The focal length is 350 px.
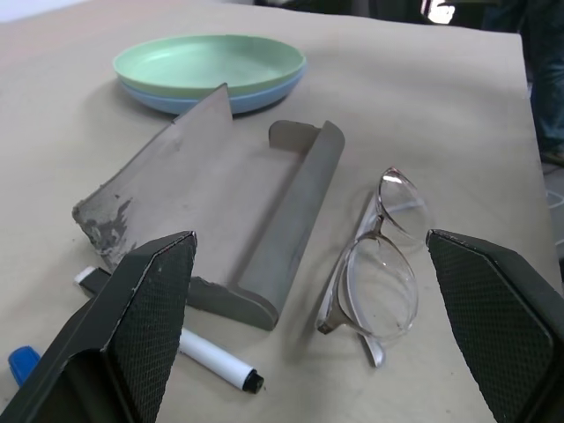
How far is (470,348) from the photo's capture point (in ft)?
0.27

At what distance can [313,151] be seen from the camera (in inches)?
8.18

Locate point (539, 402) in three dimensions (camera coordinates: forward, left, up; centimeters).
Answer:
(6.0, -4.5, -3.3)

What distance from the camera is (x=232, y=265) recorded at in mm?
178

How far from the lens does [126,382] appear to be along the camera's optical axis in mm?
61

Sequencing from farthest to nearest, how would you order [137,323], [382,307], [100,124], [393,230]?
[100,124] → [393,230] → [382,307] → [137,323]

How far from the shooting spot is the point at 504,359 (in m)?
0.07

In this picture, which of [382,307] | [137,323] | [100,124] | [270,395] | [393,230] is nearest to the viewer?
[137,323]

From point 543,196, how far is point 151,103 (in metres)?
0.30

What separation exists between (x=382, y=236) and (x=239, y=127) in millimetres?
158

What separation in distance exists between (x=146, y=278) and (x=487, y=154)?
0.27 m

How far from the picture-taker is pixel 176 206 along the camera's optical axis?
0.658ft

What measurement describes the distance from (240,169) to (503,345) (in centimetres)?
19.9

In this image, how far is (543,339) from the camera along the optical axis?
0.193 feet

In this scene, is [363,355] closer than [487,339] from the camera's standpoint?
No

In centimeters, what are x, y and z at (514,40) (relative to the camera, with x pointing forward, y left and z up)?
(48.9, -32.9, 24.9)

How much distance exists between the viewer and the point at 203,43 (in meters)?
0.42

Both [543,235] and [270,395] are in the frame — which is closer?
[270,395]

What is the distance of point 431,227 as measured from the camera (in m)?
0.20

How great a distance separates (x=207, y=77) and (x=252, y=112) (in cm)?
9.6

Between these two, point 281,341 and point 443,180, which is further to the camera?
point 443,180

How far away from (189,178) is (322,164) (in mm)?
81

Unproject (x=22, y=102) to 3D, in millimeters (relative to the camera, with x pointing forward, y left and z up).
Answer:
(341, 259, 112)
